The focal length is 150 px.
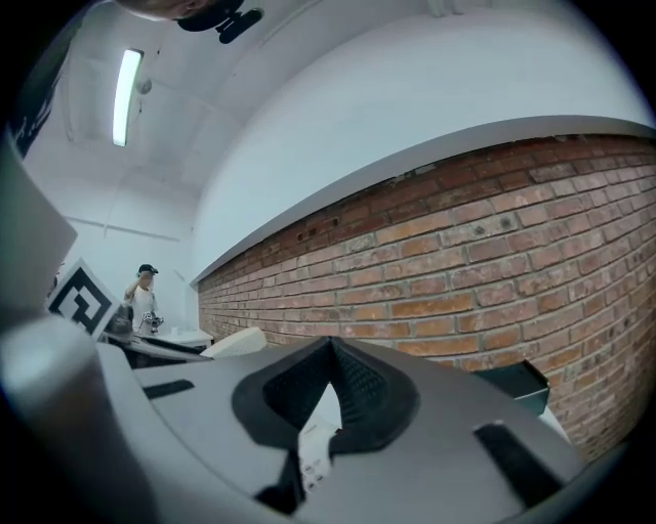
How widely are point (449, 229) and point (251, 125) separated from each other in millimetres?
1966

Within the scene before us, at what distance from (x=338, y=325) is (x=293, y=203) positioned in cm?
48.2

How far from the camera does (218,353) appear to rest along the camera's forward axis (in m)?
0.156

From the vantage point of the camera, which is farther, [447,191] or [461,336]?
[447,191]

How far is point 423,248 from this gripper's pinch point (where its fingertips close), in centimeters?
42.5

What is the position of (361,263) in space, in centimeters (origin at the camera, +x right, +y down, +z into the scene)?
(10.8, 0.6, 52.2)

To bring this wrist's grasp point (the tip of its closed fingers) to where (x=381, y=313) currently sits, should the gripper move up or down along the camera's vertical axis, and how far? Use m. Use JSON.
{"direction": "down", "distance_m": 0.110}

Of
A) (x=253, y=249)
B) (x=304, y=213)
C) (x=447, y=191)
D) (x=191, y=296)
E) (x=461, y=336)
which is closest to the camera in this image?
(x=461, y=336)

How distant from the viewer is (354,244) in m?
0.547

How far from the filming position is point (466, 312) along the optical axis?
32.0cm

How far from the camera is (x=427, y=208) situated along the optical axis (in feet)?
1.355

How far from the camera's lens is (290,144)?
0.638 metres

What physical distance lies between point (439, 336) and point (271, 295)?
75.6 cm

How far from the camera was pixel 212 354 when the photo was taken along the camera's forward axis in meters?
0.151

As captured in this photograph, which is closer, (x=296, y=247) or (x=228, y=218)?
(x=296, y=247)

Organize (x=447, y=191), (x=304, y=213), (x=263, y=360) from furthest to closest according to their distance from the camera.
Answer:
(x=304, y=213) > (x=447, y=191) > (x=263, y=360)

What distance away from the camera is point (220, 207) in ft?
3.835

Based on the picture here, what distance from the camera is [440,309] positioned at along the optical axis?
0.363 m

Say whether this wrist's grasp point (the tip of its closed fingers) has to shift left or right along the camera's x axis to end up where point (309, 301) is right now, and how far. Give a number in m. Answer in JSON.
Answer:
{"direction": "left", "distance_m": 0.079}

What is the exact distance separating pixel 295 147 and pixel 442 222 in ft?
2.188

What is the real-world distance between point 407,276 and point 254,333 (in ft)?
1.354

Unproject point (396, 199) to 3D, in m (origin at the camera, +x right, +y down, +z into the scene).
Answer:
(0.222, -0.209, 0.473)

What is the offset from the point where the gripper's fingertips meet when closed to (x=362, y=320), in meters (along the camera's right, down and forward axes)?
(0.115, 0.144, 0.383)

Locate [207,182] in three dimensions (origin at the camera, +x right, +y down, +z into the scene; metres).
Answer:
(-2.110, -1.371, 2.101)

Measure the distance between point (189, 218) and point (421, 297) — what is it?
3456mm

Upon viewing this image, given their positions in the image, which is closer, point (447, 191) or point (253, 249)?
point (447, 191)

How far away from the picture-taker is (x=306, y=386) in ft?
0.253
